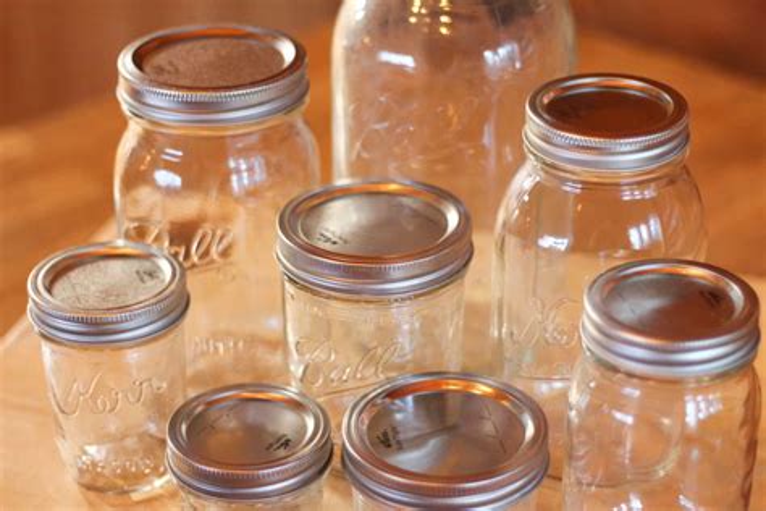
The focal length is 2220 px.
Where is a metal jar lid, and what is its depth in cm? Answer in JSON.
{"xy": [374, 238], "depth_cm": 102.0}
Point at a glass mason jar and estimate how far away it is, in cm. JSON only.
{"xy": [587, 220], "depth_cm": 101.8}
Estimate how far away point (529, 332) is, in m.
1.058
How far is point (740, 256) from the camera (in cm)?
124.0
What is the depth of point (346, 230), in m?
1.027
